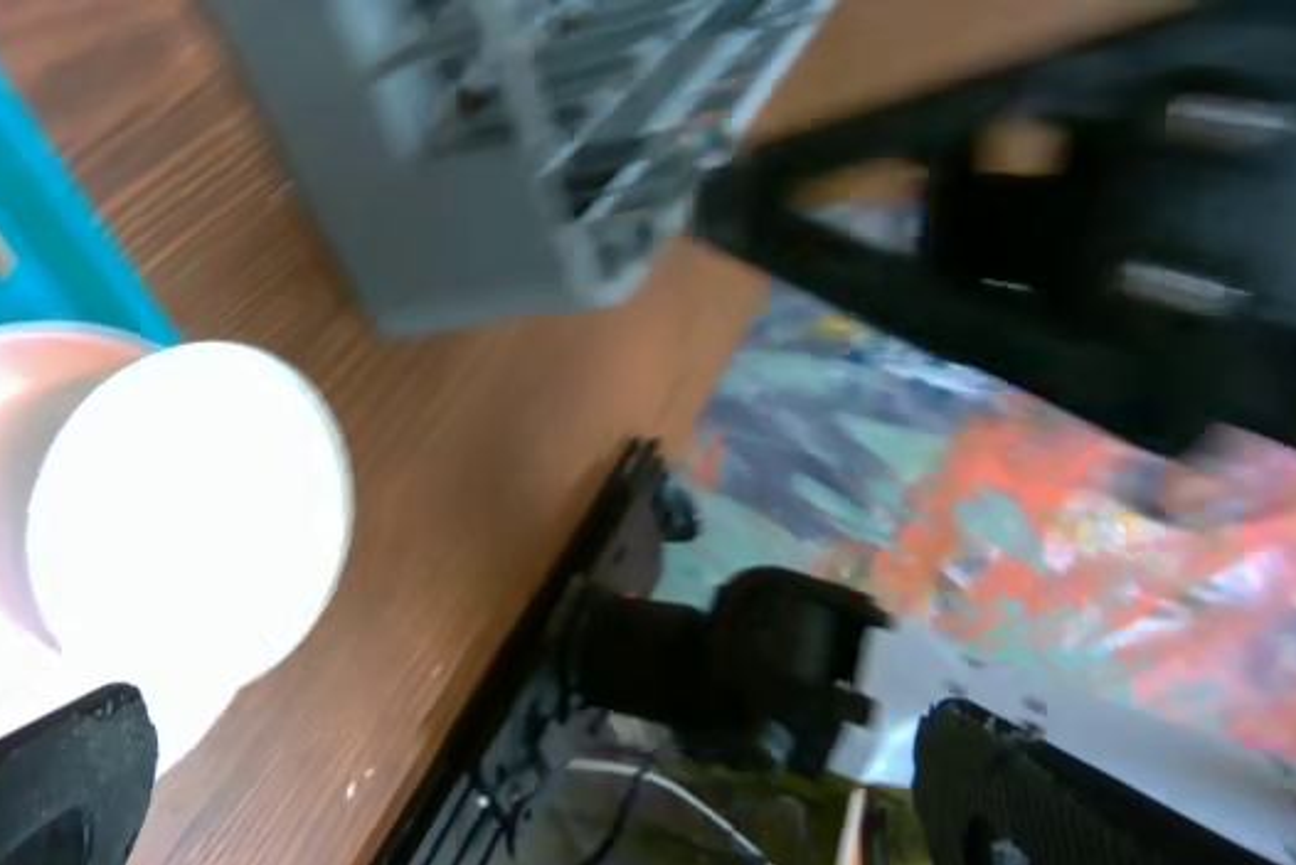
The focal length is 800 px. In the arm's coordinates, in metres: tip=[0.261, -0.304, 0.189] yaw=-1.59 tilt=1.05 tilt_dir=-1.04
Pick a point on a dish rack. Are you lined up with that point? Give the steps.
Dish rack: at (503, 126)
Where the gripper would land if it went straight down: (82, 620)
Gap right in the picture ≈ 0.120 m
Gap up in the picture ≈ 0.135 m
Picture right, in the arm's axes = (cos(yaw), sin(yaw)) = (cos(-1.59), sin(-1.59)) = (-0.019, -1.000)
Picture up, in the arm's axes = (-sin(yaw), cos(yaw)) = (1.000, -0.019)
Move = gap right × picture right + gap up × picture up = 0.120 × (-0.019, -1.000) + 0.135 × (1.000, -0.019) = (0.133, -0.123) m
Goal = tip + move = (0.261, -0.304) + (0.133, -0.123) = (0.394, -0.427) m
Length of the move = √(0.133² + (-0.123)²) = 0.181 m
Lined up (within 0.02 m)? 0.181 ≥ 0.02, so no
